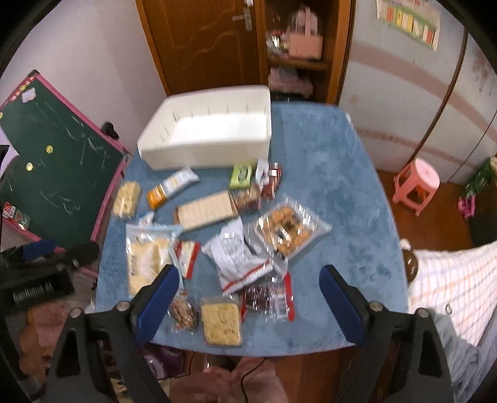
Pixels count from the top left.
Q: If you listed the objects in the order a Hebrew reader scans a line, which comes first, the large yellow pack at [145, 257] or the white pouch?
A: the white pouch
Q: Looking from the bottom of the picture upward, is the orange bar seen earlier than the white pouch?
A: no
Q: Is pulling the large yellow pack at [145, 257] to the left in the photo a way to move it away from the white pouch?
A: yes
